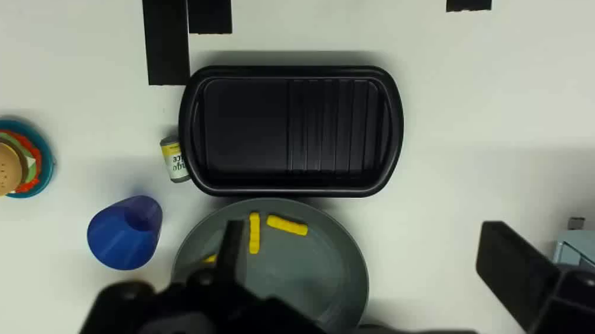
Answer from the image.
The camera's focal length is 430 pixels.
Q1. What's the as-the-crow-flies distance from the spot at [5, 254] to the spot at [355, 76]?
A) 84 cm B) 20 cm C) 52 cm D) 32 cm
A1. C)

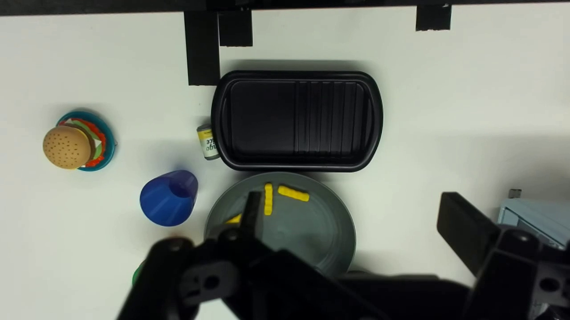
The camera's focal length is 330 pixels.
Q2. What's the as-the-crow-flies distance from the spot at [107, 70] to the machine near [534, 215]?
A) 67 cm B) 32 cm
A2. A)

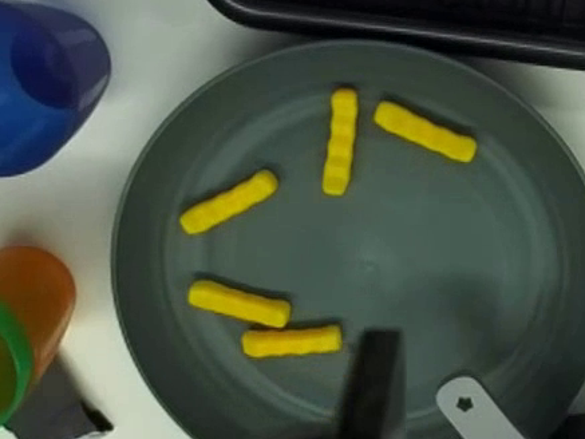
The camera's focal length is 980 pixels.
Q3. What's the as-the-crow-flies distance from the spot at [490, 272] to the spot at [252, 295]?
A) 13 cm B) 8 cm
A3. A)

